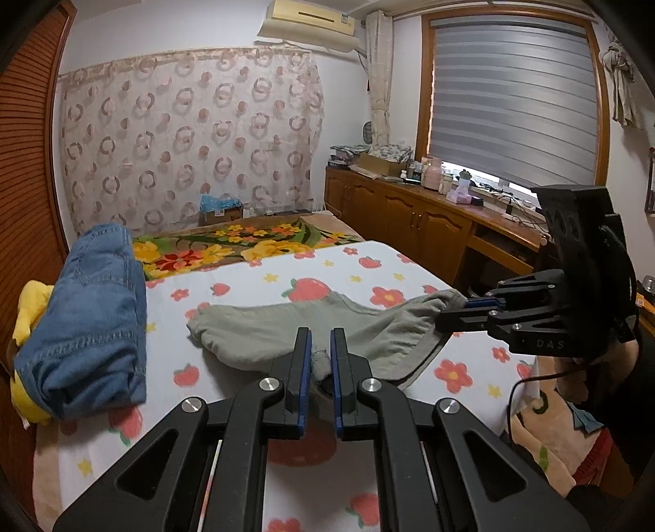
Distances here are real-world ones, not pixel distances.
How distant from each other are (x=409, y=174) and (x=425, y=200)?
0.506m

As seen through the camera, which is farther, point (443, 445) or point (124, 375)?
point (124, 375)

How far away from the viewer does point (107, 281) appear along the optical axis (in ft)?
0.740

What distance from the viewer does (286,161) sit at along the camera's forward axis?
1954mm

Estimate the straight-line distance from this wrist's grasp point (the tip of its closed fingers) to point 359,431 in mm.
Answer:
68

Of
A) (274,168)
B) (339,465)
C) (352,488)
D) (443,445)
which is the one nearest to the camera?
(443,445)

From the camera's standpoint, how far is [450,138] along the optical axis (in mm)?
1537

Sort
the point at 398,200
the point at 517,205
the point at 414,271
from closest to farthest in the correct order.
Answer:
the point at 414,271 < the point at 517,205 < the point at 398,200

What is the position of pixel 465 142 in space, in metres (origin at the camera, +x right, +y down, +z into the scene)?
(1.048, -0.964, 1.438)

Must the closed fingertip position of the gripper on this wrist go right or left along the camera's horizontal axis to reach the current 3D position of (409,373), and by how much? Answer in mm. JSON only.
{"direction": "right", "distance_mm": 61}

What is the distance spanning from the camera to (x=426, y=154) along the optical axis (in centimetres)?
175.4

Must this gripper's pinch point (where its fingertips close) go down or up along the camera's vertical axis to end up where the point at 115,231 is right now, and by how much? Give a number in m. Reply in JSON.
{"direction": "up", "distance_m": 0.103}

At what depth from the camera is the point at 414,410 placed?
68 millimetres

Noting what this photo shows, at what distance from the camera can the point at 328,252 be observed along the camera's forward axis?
1.742 ft

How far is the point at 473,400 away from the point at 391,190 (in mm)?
1601

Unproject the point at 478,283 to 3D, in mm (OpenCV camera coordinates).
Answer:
(1077, 58, 1502)

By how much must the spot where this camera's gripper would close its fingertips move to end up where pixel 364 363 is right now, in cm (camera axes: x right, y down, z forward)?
(1.7, 0.0, -3.7)

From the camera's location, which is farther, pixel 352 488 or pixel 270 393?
pixel 352 488

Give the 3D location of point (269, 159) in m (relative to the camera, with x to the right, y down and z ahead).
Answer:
(-0.419, -0.937, 1.888)

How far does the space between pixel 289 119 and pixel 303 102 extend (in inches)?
7.86

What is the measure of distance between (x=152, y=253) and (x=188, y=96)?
127.7 centimetres

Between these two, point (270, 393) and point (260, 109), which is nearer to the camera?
point (270, 393)

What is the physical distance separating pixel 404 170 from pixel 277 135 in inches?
41.41

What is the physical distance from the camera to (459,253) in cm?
130.1

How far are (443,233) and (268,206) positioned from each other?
1.402m

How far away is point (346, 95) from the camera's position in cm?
188.0

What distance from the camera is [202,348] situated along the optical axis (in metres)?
0.282
